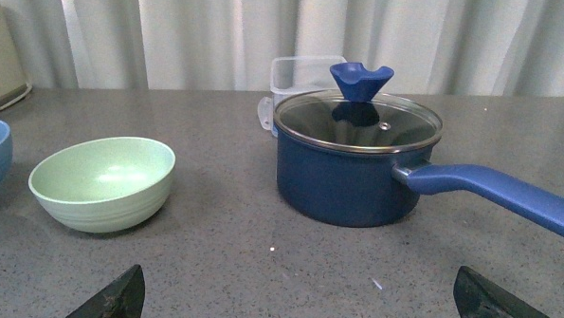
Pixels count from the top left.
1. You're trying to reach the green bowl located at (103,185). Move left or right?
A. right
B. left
B
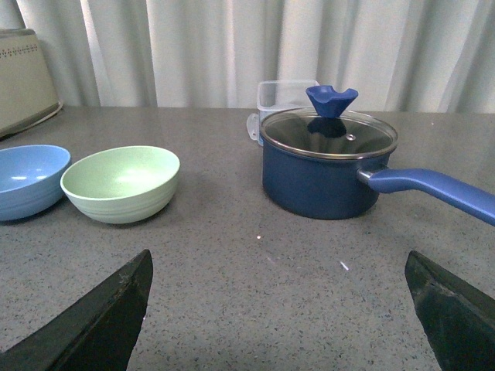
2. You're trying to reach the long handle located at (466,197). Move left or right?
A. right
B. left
A
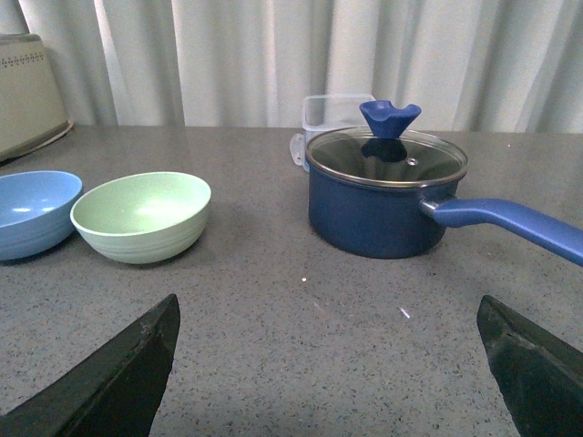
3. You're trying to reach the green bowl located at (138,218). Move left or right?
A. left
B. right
A
